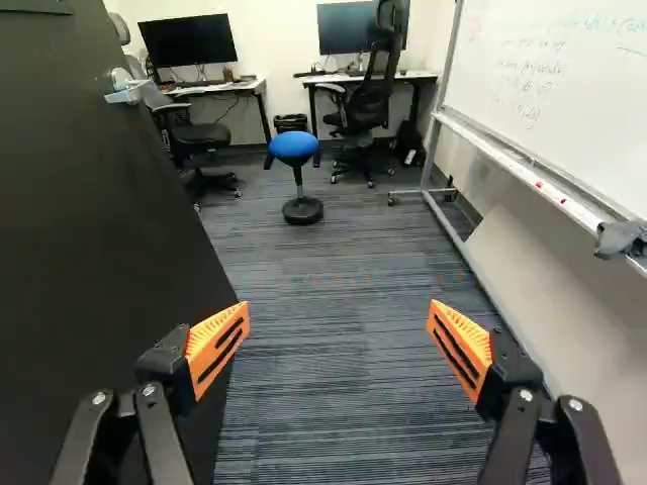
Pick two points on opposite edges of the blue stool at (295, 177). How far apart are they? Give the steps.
Physical size ≈ 62.4 cm
Endpoints: (292, 131), (299, 225)
Size in pixels = √((299 - 292)² + (225 - 131)²) = 94 px
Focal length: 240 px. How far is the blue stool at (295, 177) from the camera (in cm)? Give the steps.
Distance = focal length · physical size / size in pixels = 240 · 62.4 / 94 = 159.3 cm
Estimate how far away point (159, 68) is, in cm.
231.8
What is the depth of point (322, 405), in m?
0.942
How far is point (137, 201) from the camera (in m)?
0.566
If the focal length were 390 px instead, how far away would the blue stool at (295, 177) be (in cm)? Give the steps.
Distance = focal length · physical size / size in pixels = 390 · 62.4 / 94 = 258.9 cm
